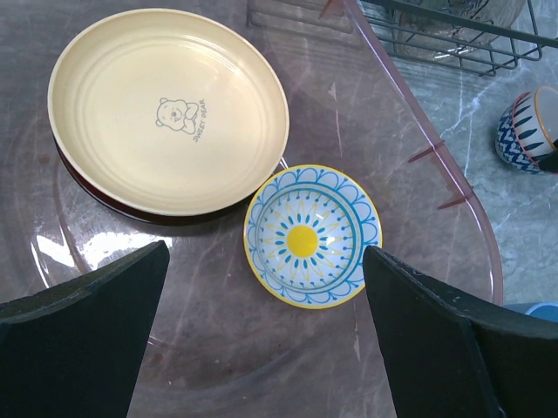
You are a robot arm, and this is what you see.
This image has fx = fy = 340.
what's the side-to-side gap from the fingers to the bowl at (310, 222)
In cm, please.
right by 3.7 cm
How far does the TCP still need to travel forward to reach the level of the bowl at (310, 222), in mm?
roughly 124 mm
